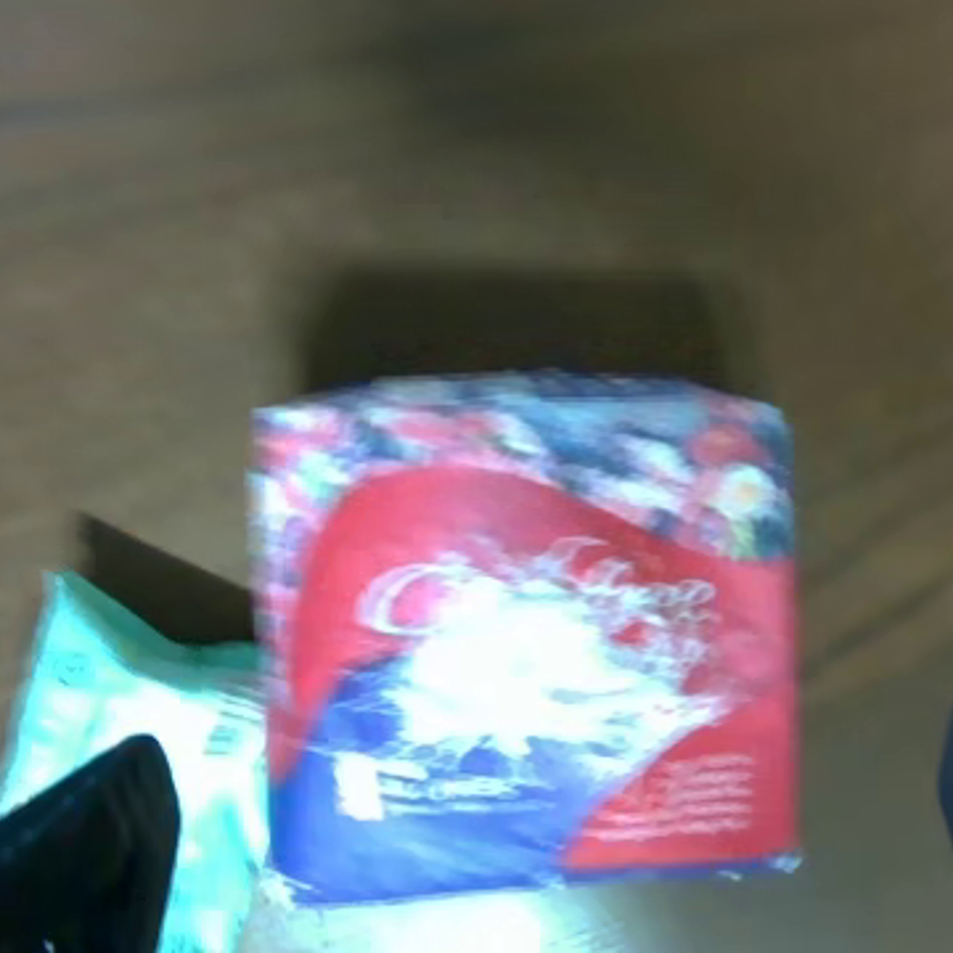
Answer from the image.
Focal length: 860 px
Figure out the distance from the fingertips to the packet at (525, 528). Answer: 77 millimetres.
